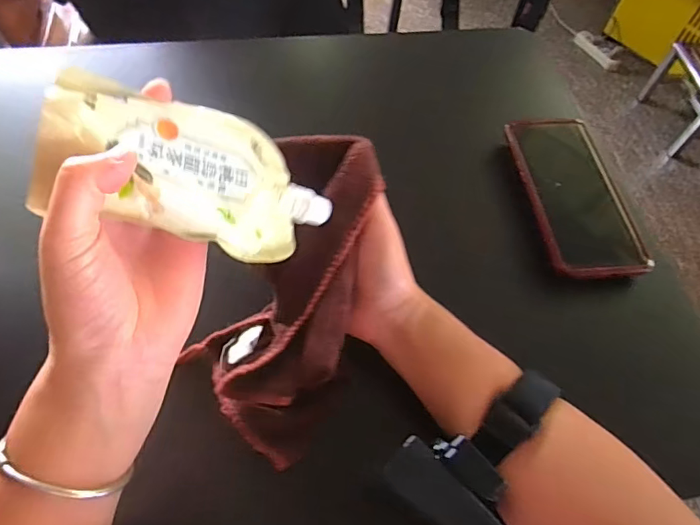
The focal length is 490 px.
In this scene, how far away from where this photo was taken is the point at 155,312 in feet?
0.723

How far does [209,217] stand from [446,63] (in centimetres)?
67.0

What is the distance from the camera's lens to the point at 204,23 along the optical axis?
1.036 m

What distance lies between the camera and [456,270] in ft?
2.599

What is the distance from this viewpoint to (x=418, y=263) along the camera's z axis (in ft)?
2.791

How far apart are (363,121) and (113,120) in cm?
68.6

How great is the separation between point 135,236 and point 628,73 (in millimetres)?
2236

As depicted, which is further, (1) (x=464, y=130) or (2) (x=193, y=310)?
(1) (x=464, y=130)

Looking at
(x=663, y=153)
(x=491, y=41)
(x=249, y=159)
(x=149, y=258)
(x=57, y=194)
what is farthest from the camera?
(x=663, y=153)

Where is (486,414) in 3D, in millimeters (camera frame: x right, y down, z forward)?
(78, 87, 279)

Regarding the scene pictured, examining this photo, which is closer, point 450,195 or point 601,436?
point 601,436

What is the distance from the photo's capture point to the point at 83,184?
0.635 ft

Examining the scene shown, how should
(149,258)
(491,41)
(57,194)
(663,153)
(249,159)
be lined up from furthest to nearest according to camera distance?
(663,153)
(491,41)
(249,159)
(149,258)
(57,194)

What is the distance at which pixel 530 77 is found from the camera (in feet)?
2.371

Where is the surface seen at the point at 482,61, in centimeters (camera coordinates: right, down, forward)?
(20.7, -31.5, 76.2)

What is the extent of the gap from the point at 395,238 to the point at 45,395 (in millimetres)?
201

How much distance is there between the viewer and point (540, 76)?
2.338ft

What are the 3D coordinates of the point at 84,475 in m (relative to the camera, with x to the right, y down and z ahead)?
(-0.114, 0.092, 0.209)

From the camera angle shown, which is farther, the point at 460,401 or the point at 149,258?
the point at 460,401

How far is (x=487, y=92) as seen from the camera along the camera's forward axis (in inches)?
30.18

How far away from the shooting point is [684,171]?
5.811ft

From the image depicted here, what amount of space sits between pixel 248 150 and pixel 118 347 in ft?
0.414

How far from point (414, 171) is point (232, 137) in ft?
2.032
